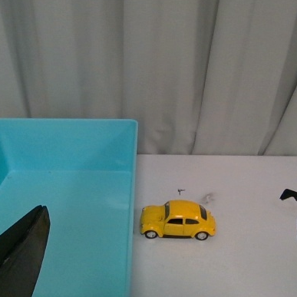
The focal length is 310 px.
In which direction and by how much should the end effector translate sideways to align with the box at (68,186)?
Answer: 0.129 metres to the left
how far till the fingertips are even with the box at (68,186)
Answer: 0.334 metres
